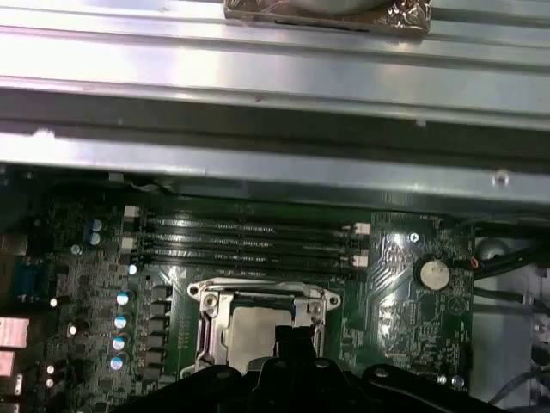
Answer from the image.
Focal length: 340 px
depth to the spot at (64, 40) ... 265 mm
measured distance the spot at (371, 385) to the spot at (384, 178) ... 83 mm
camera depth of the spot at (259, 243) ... 230 mm
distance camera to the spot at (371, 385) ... 106 mm
